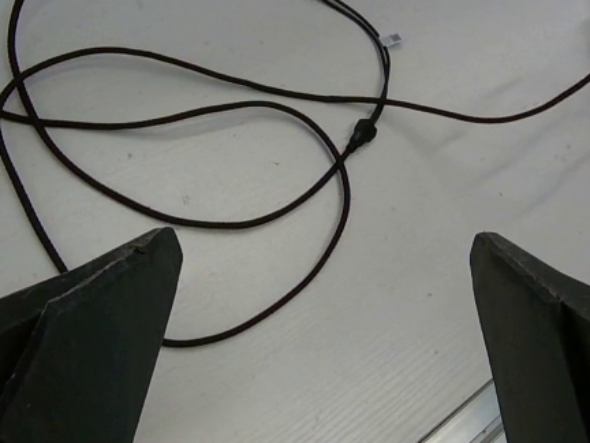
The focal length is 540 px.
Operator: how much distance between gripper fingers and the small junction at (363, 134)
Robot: Estimated at 253 mm.
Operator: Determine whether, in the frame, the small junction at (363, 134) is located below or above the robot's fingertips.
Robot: In the frame, the small junction at (363, 134) is above the robot's fingertips.
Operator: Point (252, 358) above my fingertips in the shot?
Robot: No.
